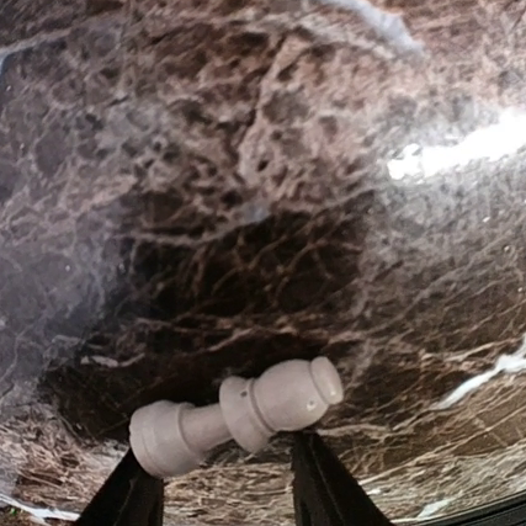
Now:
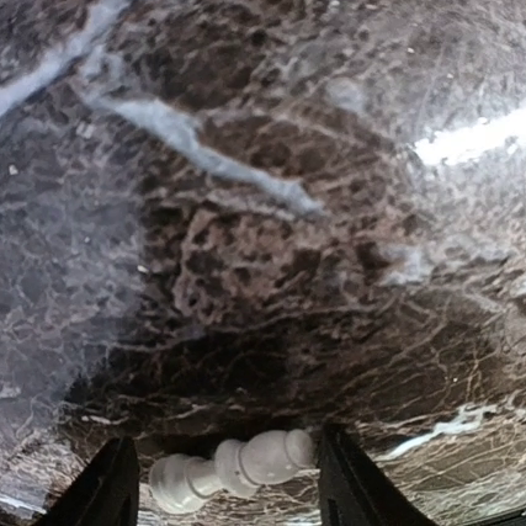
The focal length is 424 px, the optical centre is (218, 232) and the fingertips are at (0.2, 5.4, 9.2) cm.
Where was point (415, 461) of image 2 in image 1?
[468, 411]
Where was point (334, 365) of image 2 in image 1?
[412, 264]
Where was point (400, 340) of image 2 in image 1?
[484, 232]
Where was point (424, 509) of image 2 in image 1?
[459, 482]
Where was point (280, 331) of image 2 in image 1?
[360, 211]
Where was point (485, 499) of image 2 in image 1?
[520, 469]
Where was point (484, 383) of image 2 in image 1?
out of view
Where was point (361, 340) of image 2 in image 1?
[445, 229]
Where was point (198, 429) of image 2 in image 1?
[233, 367]
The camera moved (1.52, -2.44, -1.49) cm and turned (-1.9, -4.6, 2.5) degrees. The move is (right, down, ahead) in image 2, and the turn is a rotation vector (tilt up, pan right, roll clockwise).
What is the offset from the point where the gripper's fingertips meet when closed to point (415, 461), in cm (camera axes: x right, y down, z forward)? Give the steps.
Match in image 1: (468, 411)
Lens distortion: too large to triangulate
Depth by eye ≈ 9.5 cm
Right of the camera ≈ 5.4 cm
Down from the camera ≈ 6.2 cm
Offset = (right, down, depth) - fingertips = (5.4, 6.2, 9.5) - (0.2, 5.4, 9.2) = (5.2, 0.8, 0.3) cm
Between the fingers? no
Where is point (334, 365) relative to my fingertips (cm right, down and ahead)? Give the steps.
Match in image 1: (412, 264)
Lens distortion: large, but it has little effect on this depth
Without the rotation = (412, 264) rotated by (1.9, 4.6, -2.5) degrees = (455, 241)
Shift in y = 241 - 365 = -124 px
Pixels from centre = 241 - 232 = 9 px
Depth = (focal length × move down - pixels from centre × move ahead) / shift = (424 × (-2.44) - 9 × (-1.49)) / (-124) = (-1034.56 - (-13.41)) / (-124) = -1021.15 / (-124) = 8.2 cm
Right of the camera ≈ 2.4 cm
Down from the camera ≈ 2.7 cm
Offset = (right, down, depth) - fingertips = (2.4, 2.7, 8.2) - (0.2, 5.4, 9.2) = (2.2, -2.7, -1.0) cm
Between the fingers? no
